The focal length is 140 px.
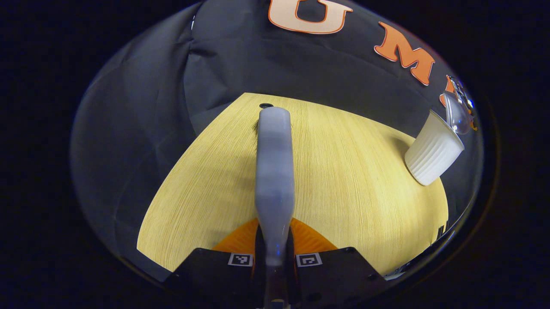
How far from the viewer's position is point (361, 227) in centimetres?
20.1

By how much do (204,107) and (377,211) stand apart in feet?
2.383

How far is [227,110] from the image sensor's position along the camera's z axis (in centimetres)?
48.0

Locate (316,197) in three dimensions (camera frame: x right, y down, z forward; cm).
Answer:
(8.3, 9.6, 25.5)

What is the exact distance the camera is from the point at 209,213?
0.656 ft

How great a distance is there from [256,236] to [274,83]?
710mm

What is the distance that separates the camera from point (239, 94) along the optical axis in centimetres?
63.7

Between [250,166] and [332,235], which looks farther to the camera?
[250,166]

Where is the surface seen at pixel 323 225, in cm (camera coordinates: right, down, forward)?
(8.9, 14.6, 20.9)

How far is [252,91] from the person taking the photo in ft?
2.143

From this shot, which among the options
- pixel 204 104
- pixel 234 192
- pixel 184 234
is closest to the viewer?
pixel 184 234

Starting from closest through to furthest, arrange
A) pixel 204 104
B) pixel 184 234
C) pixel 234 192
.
pixel 184 234 → pixel 234 192 → pixel 204 104

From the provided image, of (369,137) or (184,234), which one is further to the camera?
(369,137)

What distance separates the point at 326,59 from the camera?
1.428 ft

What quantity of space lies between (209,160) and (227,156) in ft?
0.144

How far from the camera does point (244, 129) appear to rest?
397 mm

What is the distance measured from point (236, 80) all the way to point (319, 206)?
688mm

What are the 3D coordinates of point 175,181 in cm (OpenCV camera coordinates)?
(-21.4, 6.3, 23.2)

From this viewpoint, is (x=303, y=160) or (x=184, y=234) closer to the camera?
(x=184, y=234)

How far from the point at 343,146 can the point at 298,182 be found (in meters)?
0.229

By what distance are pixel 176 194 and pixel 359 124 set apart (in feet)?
2.411

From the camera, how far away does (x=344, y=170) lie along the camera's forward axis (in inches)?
12.49

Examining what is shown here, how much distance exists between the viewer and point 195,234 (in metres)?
0.161
